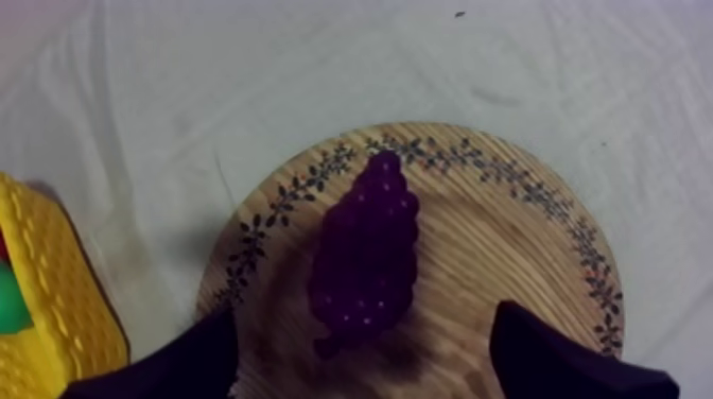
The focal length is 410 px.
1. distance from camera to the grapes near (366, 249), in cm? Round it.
~29 centimeters.
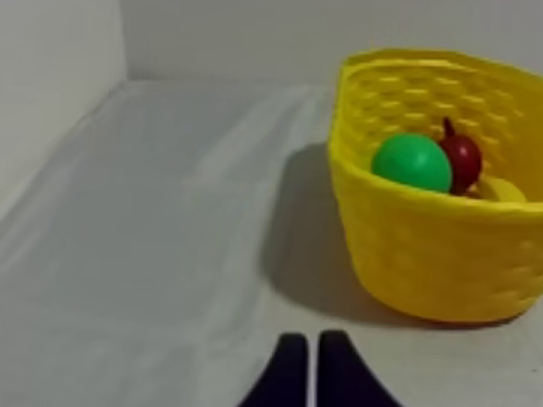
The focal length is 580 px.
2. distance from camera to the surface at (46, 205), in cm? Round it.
~53 centimeters.
